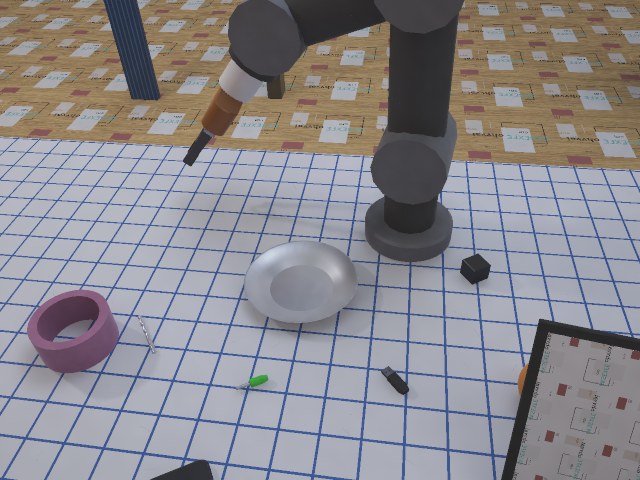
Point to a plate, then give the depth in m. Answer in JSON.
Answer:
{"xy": [301, 281], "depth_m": 0.795}

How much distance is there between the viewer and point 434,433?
617 mm

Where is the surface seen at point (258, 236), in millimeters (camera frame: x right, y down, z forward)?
(-98, -6, 879)

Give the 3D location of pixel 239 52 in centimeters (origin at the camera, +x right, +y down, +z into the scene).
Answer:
(-10.9, -25.4, 74.4)

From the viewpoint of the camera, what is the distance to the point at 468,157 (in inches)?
82.61

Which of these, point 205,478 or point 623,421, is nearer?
point 623,421

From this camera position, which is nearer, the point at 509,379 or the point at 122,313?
the point at 509,379

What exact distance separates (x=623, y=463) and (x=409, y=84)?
1.506 ft

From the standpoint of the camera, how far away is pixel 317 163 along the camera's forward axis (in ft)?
3.375

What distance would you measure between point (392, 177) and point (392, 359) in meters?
0.240

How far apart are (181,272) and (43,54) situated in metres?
2.719

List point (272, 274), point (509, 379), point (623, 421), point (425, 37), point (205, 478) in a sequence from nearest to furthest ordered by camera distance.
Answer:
point (623, 421), point (205, 478), point (425, 37), point (509, 379), point (272, 274)

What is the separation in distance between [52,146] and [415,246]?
30.24 inches

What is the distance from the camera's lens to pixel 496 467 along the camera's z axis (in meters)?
0.586

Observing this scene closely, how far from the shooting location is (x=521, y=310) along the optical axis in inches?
29.39

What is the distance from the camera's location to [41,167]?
1.049 m

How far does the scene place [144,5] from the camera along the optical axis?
351.2 cm

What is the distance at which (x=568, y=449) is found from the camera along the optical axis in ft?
1.706
